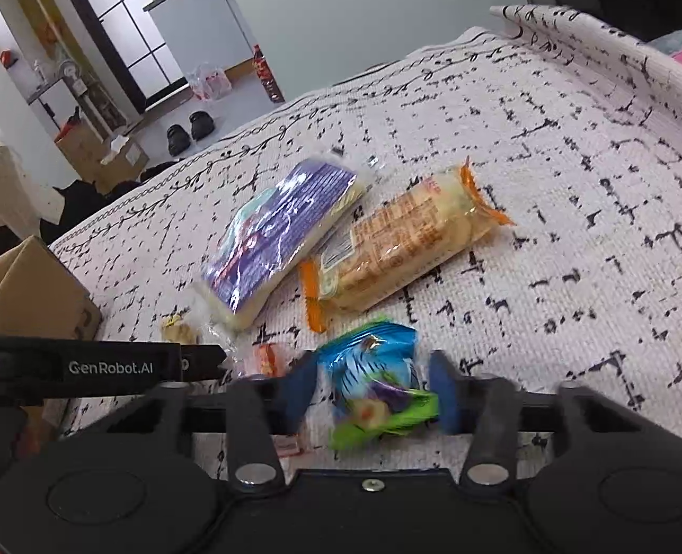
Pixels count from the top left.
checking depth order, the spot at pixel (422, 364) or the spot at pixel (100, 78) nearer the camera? The spot at pixel (422, 364)
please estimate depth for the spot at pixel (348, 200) Approximately 228 millimeters
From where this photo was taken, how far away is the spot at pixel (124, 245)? Approximately 369 millimeters
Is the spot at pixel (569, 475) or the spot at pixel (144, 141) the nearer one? The spot at pixel (569, 475)
